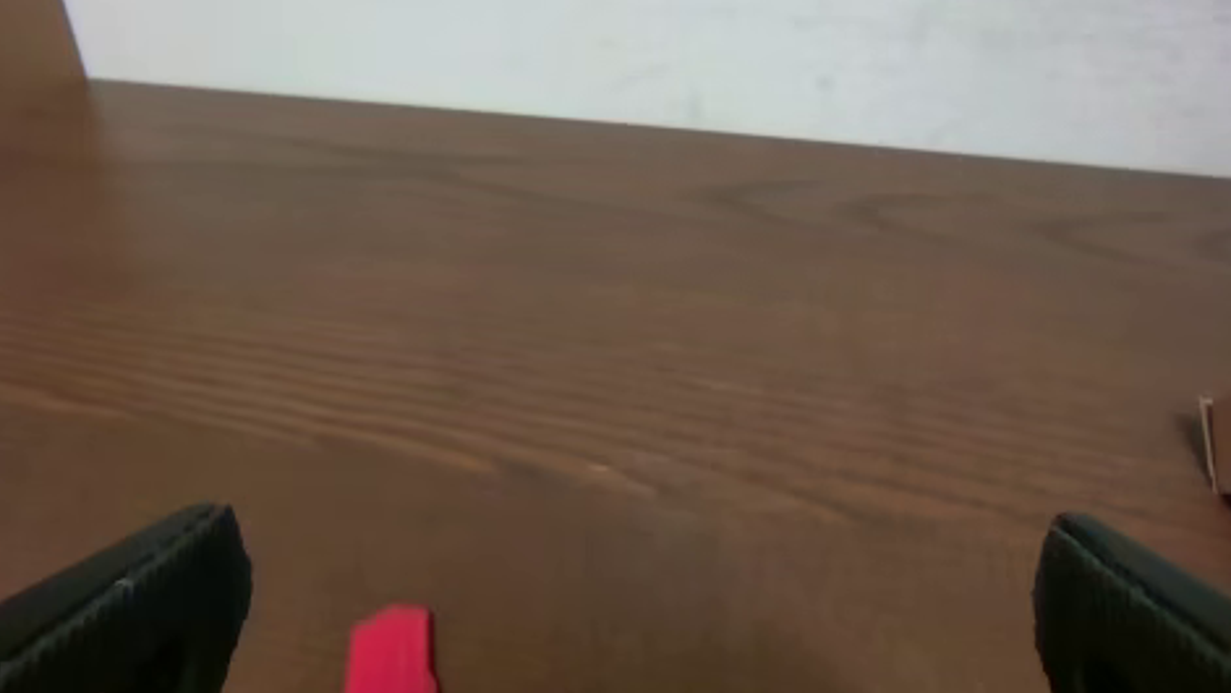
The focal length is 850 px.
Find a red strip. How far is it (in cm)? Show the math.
Location: (393, 683)
Endpoints: (348, 665), (429, 665)
Span in pixels = 429 - 348 = 81 px
Actual span: about 2.5 cm
Distance = focal length * actual span / span in pixels = 850 * 2.5 / 81 = 26.2 cm
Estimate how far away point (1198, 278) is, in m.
0.465
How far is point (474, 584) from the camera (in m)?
0.288
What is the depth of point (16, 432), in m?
0.343
